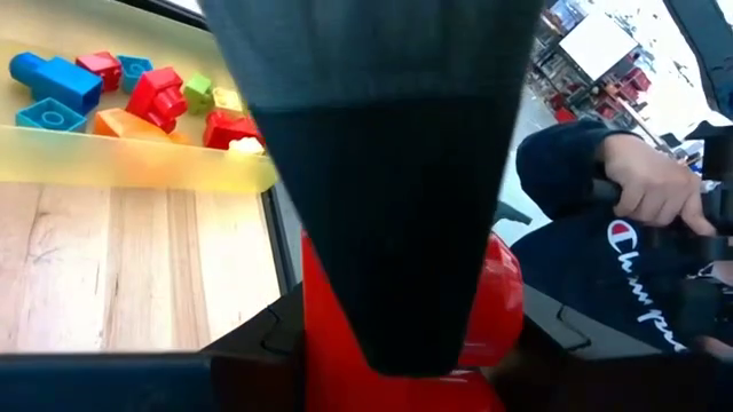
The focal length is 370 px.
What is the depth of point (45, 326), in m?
0.239
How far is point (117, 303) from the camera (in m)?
0.270
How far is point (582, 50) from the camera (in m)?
4.416
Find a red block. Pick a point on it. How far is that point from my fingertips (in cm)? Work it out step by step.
Where the fingertips would meet: pixel (404, 274), depth ≈ 11.0 cm
Red block: pixel (156, 103), depth ≈ 34.4 cm
Ahead = object depth - fingertip depth = 34.4 - 11.0 = 23.4 cm
Right of the fingertips ≈ -20.9 cm
Down from the fingertips ≈ -11.8 cm
Total distance = sqrt(ahead^2 + right^2 + down^2) = sqrt(23.4^2 + (-20.9)^2 + (-11.8)^2) = 33.5 cm
